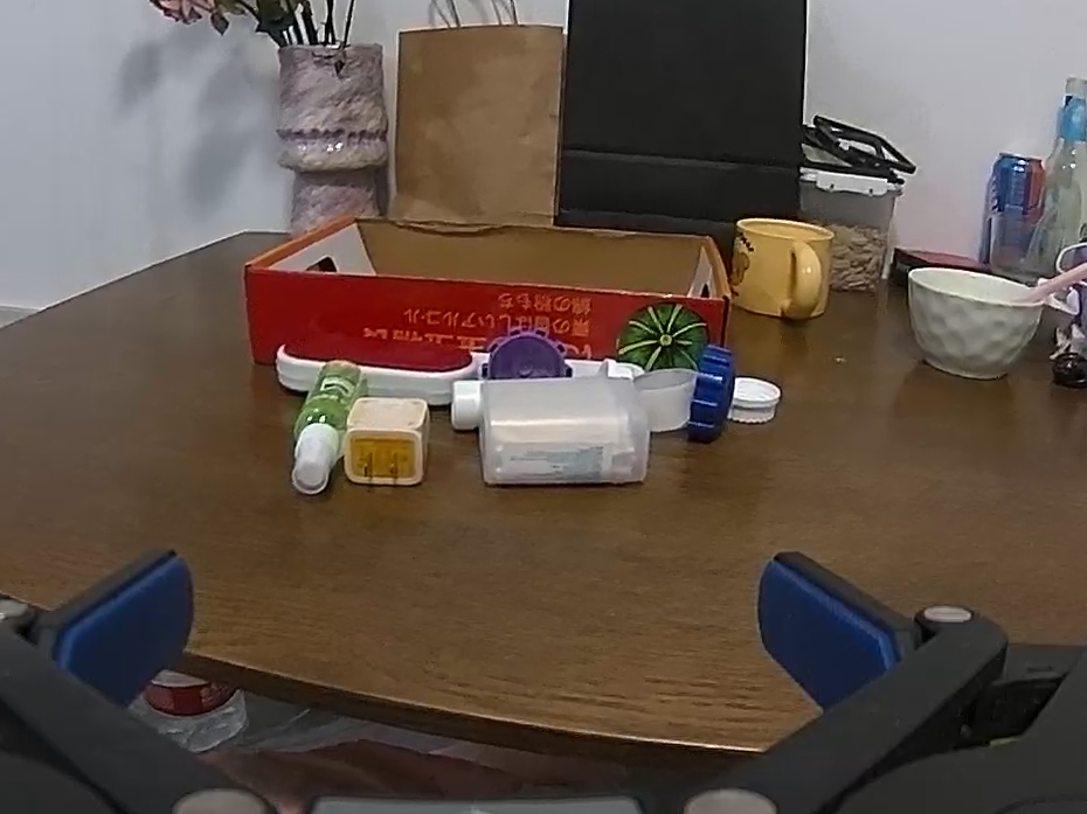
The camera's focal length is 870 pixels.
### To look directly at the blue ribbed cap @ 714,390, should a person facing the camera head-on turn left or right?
left

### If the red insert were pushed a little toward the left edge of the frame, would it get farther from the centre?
yes

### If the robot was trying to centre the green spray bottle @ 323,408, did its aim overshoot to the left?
no

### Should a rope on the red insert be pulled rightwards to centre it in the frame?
yes

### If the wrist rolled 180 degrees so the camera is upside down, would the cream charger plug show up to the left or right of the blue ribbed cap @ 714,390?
right

